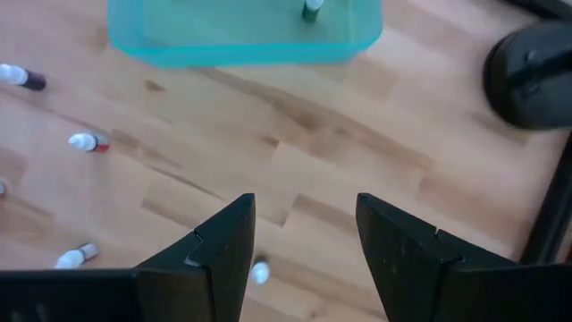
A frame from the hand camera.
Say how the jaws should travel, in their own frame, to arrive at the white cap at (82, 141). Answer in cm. Left by 20.8 cm, down by 2.7 cm, forward by 17.3 cm
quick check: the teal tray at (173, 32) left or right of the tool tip Left
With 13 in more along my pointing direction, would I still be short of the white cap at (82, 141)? No
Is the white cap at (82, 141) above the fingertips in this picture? Yes
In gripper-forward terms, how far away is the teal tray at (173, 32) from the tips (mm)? 263 mm
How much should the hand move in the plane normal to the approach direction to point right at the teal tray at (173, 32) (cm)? Left by 13.7 cm, up by 7.5 cm
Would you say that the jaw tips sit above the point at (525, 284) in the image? Yes
